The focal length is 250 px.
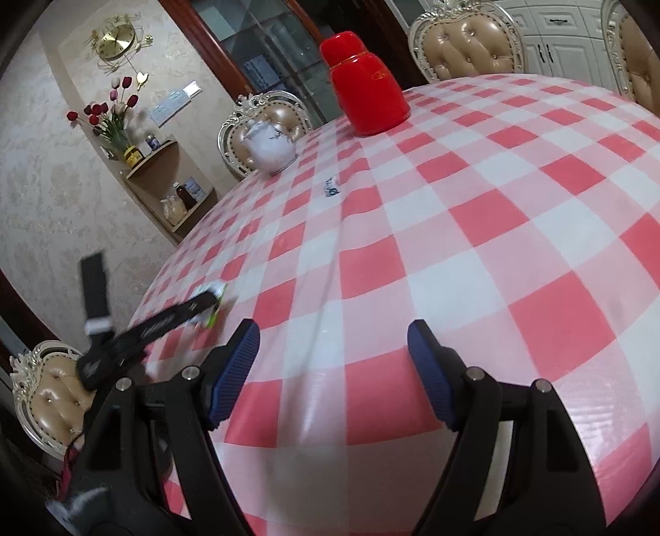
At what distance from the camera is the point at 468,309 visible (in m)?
0.139

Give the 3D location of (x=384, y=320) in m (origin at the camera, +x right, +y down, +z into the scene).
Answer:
(0.035, 0.043, 0.171)

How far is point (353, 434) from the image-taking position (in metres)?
0.122

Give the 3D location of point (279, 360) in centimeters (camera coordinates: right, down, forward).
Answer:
(-4.5, 8.4, 19.5)

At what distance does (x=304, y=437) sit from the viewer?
13.5 centimetres

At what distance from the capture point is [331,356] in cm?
17.3

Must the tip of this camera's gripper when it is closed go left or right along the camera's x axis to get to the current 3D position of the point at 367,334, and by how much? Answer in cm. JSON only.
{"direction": "right", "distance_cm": 2.2}

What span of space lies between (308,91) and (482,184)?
1.683 metres

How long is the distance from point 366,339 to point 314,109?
5.753 ft

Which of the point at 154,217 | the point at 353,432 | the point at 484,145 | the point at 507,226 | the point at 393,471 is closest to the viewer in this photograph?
the point at 393,471

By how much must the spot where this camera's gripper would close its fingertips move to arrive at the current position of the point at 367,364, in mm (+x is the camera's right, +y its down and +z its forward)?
(21, 32, 25)

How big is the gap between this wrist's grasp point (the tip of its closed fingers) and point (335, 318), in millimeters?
68

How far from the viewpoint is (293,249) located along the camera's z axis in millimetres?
317

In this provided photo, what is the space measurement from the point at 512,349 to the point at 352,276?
143mm

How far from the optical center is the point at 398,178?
0.298 meters

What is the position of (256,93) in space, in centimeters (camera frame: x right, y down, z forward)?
(-46.4, -99.1, 124.3)

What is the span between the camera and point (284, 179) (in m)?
0.575

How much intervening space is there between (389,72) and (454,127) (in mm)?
208

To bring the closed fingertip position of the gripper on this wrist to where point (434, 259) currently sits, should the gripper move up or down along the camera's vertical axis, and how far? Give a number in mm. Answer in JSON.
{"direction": "up", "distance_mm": 36}

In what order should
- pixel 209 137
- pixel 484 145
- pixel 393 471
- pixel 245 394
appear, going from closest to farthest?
pixel 393 471 < pixel 245 394 < pixel 484 145 < pixel 209 137

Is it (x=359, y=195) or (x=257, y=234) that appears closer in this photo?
(x=359, y=195)

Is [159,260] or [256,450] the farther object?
[159,260]

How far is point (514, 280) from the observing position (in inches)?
5.17

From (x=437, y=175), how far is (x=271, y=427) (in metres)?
0.291

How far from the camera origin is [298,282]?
0.260 metres

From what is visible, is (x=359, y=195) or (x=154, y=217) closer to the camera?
(x=359, y=195)

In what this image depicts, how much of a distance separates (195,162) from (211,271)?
1102mm
